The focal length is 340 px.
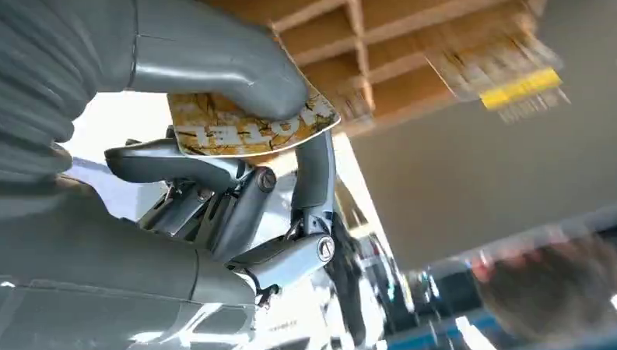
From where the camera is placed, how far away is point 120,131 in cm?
37.3

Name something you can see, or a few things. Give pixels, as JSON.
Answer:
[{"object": "yellow patterned card", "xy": [247, 129]}]

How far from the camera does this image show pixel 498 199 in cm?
30.7

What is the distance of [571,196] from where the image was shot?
0.289 meters

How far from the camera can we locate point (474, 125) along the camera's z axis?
34.7cm

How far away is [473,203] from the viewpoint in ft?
1.025

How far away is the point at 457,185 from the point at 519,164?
58mm

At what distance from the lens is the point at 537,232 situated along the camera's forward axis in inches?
11.22

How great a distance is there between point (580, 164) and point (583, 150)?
1.4 cm

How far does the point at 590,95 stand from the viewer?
0.324 m

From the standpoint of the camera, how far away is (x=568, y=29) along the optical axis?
1.192 feet

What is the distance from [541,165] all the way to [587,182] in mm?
36

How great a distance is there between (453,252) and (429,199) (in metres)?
0.053

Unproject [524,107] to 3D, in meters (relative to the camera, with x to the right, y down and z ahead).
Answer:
(0.217, -0.068, 0.339)

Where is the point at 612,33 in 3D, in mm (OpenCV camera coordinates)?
(310, -144, 346)
